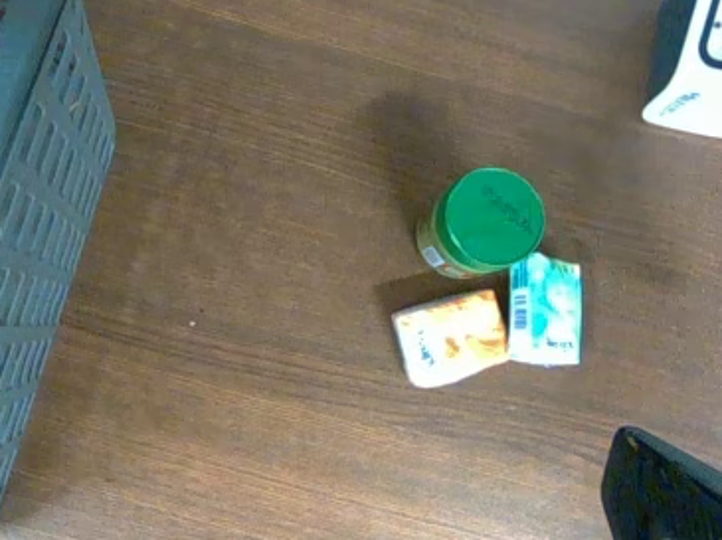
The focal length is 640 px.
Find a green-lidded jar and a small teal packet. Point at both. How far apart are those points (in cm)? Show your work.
Green-lidded jar: pixel (481, 230), depth: about 42.0 cm
Small teal packet: pixel (542, 277), depth: about 45.9 cm
Offset in the image plane: about 6.5 cm
Depth offset = 45.9 - 42.0 = 3.9 cm
Straight-line distance = sqrt(offset in the image plane^2 + depth offset^2) = sqrt(6.5^2 + 3.9^2) = 7.6 cm
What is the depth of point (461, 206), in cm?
42.3
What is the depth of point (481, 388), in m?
0.487
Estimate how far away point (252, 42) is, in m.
0.524
